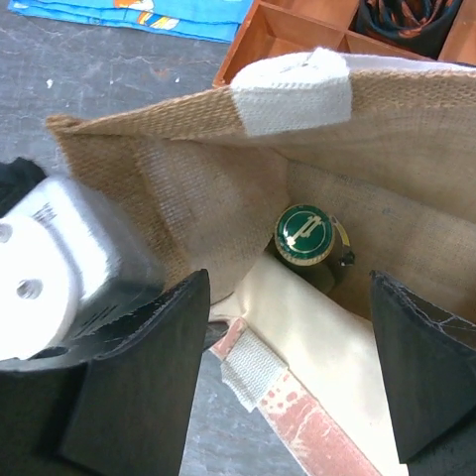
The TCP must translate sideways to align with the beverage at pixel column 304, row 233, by 0.7 centimetres to the right.
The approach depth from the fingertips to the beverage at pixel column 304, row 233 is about 2.9 centimetres.
